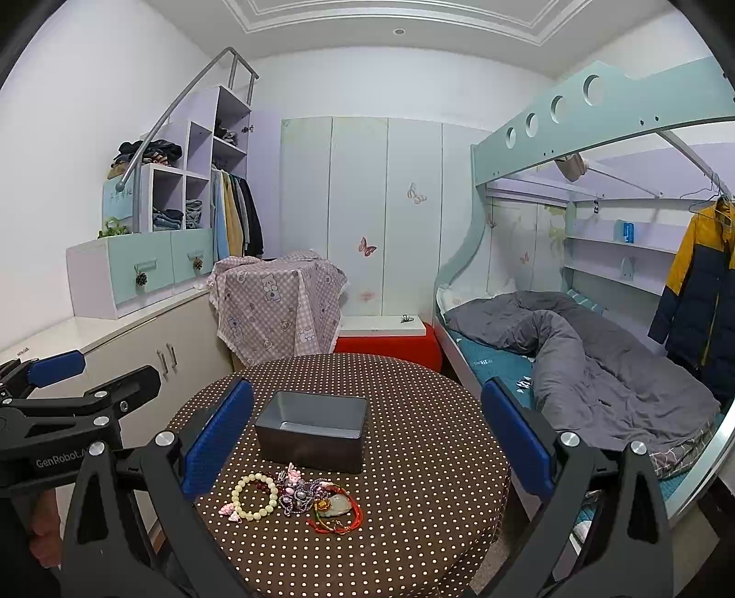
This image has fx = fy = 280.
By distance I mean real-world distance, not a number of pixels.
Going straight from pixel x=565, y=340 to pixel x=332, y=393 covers 0.90 m.
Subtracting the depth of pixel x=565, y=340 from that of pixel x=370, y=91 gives 0.78 m.
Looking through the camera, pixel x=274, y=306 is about 1.28 m away.
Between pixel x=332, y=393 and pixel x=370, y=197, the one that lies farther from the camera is pixel x=370, y=197.
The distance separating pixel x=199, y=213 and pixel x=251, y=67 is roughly 1.42 m.
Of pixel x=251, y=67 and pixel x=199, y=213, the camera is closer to pixel x=199, y=213.
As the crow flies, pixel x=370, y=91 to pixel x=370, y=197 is 0.83 m.
